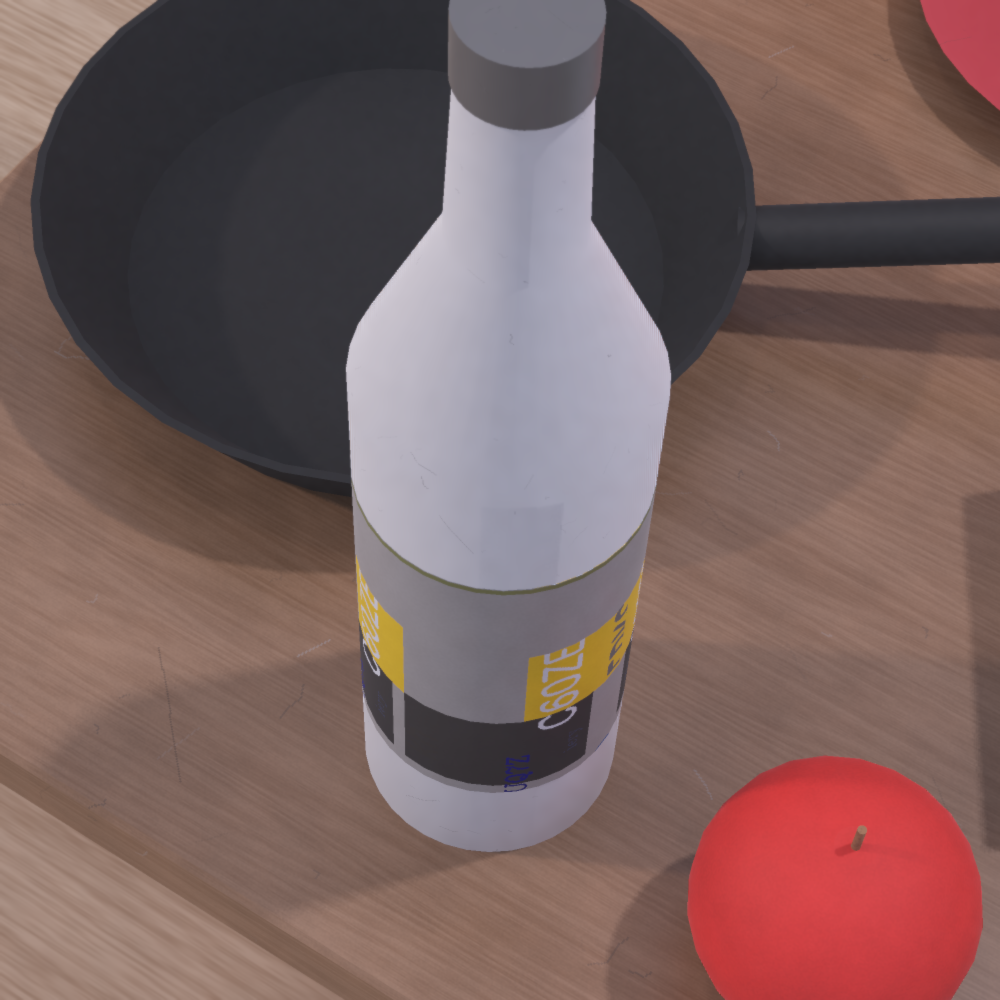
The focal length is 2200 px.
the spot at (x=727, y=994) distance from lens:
0.592 m
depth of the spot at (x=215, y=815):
0.653 m
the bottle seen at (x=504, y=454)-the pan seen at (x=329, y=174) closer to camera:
the bottle
